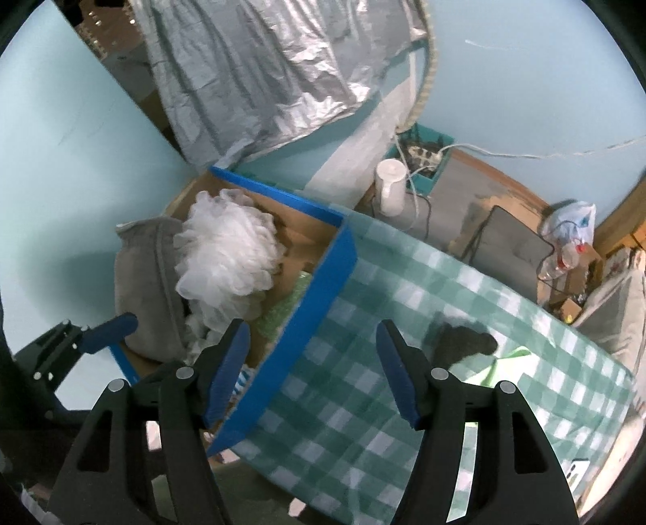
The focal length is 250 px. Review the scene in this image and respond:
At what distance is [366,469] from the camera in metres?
0.224

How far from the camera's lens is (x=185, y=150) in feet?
1.079

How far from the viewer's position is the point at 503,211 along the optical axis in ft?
2.319

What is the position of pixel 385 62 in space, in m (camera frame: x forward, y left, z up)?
(0.541, -0.191, 0.587)

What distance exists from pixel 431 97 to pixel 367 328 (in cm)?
114.0

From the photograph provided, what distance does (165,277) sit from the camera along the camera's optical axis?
0.848 ft

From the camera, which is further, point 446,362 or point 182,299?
point 182,299

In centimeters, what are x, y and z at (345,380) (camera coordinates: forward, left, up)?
(27.5, -2.8, -14.1)

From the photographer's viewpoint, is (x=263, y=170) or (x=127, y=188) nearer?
(x=127, y=188)

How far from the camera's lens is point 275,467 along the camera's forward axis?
24.3cm

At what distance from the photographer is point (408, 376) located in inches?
2.99

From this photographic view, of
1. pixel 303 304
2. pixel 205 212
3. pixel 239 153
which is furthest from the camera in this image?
pixel 239 153

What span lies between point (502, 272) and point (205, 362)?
877 mm

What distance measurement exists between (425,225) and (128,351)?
1.132 metres

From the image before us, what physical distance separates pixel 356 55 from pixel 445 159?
861 mm

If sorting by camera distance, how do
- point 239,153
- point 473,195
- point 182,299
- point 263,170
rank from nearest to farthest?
point 182,299
point 239,153
point 263,170
point 473,195

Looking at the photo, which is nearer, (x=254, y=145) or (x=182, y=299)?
(x=182, y=299)

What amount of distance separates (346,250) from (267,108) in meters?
0.351

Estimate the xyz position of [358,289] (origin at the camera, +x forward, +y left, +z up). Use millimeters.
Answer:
(312, -45, -34)

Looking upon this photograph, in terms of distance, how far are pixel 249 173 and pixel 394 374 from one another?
55.9cm

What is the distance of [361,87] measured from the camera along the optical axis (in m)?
0.429

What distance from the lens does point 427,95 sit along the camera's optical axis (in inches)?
32.11

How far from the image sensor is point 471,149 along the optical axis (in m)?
1.014
